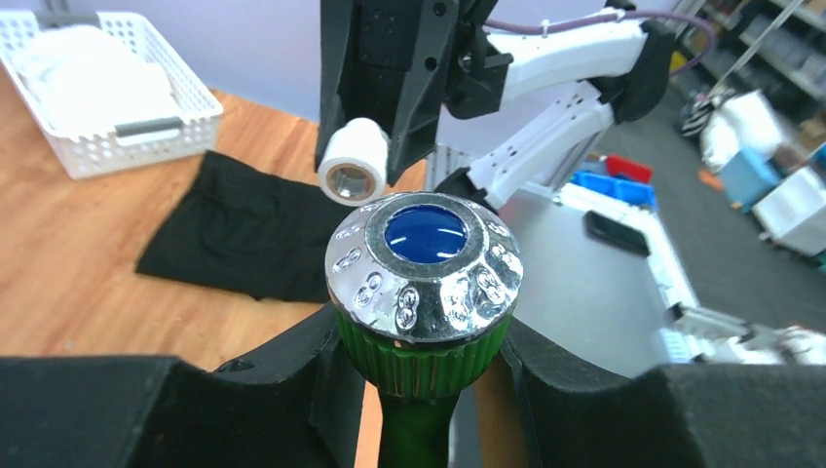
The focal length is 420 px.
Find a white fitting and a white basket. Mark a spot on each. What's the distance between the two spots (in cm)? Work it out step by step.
White fitting: at (354, 163), depth ≈ 22.4 cm
White basket: at (101, 153), depth ≈ 54.2 cm
Difference across the image ≈ 38.7 cm
Depth difference = 54.2 - 22.4 = 31.8 cm
Total distance = √(difference across the image² + depth difference²) = √(38.7² + 31.8²) = 50.1 cm
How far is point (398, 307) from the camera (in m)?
0.068
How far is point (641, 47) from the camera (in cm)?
46.1
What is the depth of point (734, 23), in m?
4.246
